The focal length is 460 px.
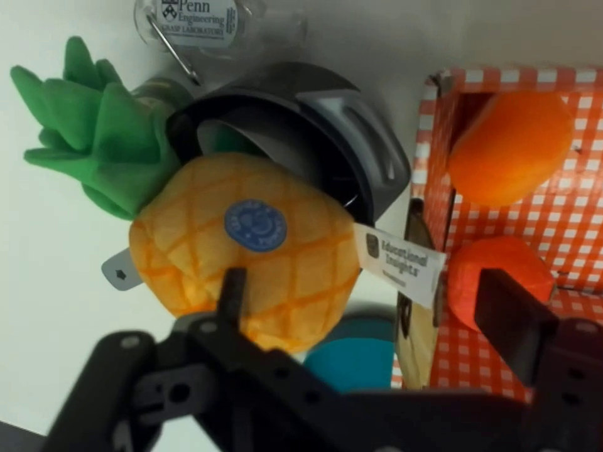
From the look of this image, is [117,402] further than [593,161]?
No

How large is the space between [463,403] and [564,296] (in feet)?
0.76

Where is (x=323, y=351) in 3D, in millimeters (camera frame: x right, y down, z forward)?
(16, 98, 359)

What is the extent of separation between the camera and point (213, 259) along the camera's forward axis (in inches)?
6.59

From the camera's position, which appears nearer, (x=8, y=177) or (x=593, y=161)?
(x=593, y=161)

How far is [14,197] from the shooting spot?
0.36m

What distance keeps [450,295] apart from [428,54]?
0.13 meters

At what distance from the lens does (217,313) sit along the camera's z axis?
4.93 inches

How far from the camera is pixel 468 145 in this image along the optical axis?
214 mm

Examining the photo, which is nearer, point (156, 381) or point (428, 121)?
point (156, 381)

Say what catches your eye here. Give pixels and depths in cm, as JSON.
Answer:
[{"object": "pineapple plushy", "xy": [248, 255], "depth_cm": 16.8}]

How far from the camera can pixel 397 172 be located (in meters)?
0.21

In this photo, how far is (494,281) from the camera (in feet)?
0.49

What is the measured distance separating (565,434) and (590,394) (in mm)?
17

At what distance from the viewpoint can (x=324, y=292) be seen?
17.7 centimetres

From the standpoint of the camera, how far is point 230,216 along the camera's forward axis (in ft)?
0.57

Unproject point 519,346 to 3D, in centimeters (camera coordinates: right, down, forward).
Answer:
(6.2, 3.5, 13.7)

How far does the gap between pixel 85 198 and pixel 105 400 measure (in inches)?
11.47
